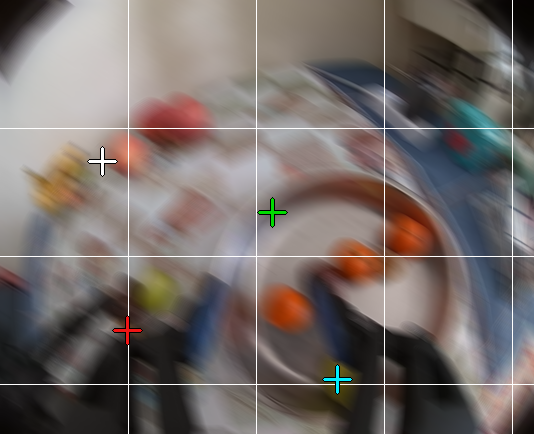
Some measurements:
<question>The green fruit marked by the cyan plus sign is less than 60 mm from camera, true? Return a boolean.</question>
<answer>False</answer>
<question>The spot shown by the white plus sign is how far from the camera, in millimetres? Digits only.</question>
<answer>370</answer>
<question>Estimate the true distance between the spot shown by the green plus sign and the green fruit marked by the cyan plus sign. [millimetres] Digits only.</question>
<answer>163</answer>
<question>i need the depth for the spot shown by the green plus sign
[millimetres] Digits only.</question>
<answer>200</answer>
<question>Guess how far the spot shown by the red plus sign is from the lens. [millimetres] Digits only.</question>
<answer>178</answer>
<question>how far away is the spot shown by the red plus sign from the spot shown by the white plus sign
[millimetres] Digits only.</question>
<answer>423</answer>
